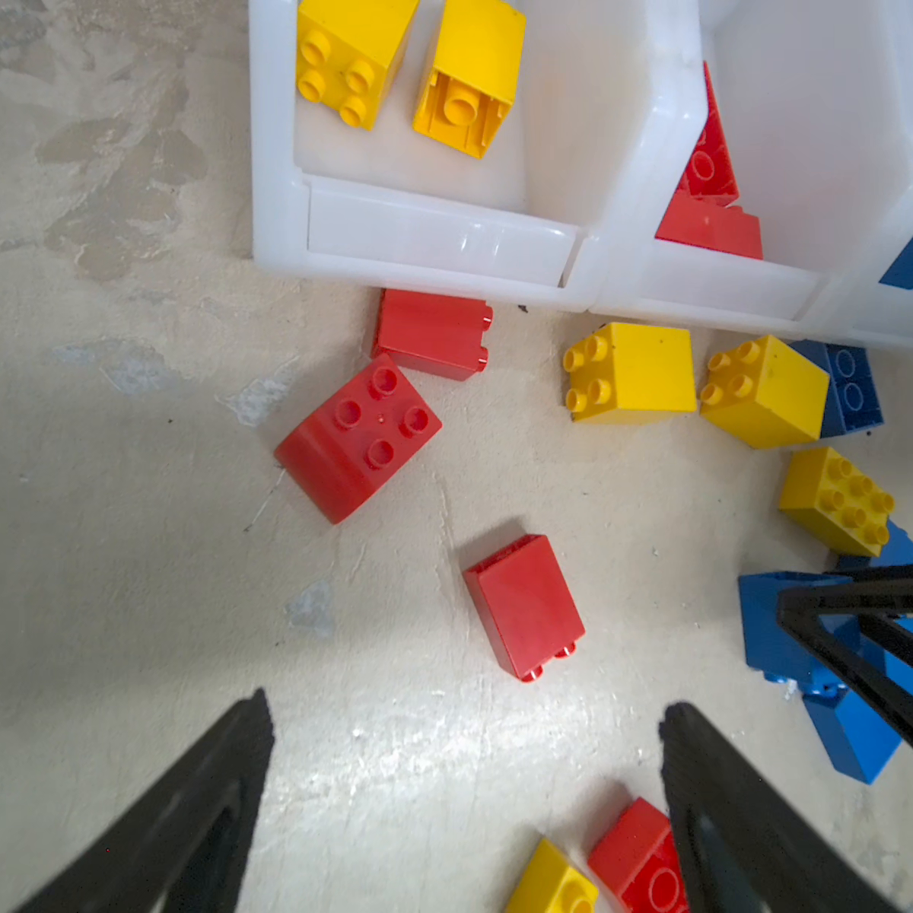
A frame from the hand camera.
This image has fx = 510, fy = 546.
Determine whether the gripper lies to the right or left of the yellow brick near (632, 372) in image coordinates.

left

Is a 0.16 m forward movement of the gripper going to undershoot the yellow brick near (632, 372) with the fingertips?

no

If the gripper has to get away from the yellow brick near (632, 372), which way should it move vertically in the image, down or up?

down

